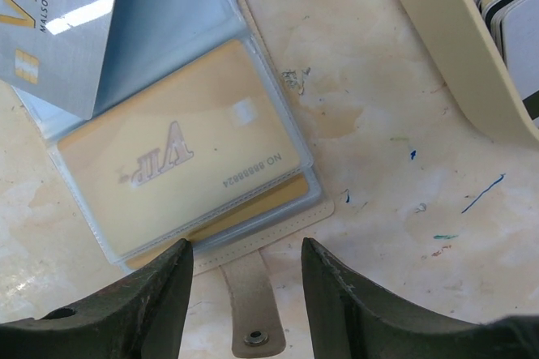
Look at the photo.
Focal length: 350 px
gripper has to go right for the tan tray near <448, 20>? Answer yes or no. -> yes
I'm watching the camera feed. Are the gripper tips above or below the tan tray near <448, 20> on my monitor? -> The gripper tips appear below the tan tray near <448, 20> in the image.
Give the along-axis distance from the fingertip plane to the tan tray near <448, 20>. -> 38 mm along the approach axis.
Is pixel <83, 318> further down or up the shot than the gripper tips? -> Pixel <83, 318> is further down in the shot.
